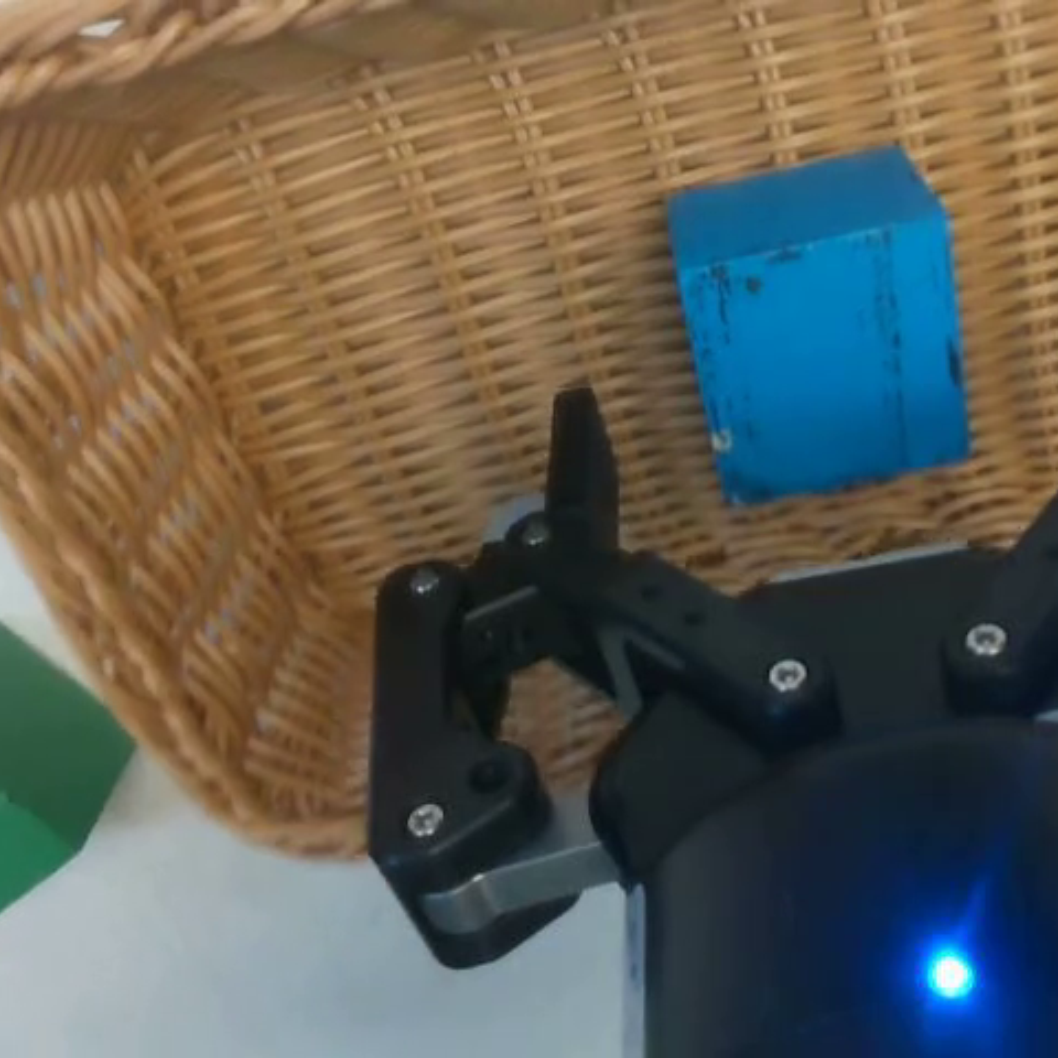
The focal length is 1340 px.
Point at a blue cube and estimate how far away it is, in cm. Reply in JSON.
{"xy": [823, 327], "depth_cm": 24.9}
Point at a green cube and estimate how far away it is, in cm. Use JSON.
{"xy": [18, 761], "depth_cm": 33.2}
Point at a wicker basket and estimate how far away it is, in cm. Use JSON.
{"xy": [272, 353], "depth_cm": 30.5}
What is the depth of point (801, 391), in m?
0.256
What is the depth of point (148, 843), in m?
0.389
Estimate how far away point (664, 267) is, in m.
0.297
